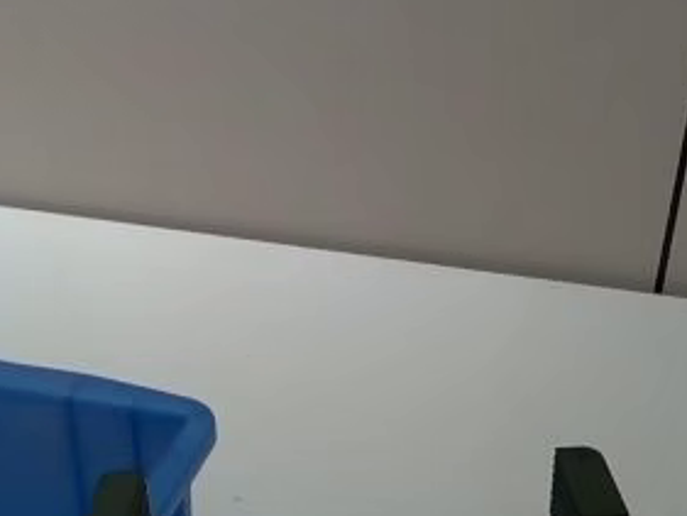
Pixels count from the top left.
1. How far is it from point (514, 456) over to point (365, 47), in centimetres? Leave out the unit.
23.1
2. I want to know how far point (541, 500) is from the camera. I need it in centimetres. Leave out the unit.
38.9
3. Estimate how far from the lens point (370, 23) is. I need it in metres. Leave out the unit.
0.510
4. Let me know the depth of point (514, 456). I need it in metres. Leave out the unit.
0.413
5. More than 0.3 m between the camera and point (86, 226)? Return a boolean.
True
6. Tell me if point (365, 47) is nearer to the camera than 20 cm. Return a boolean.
False
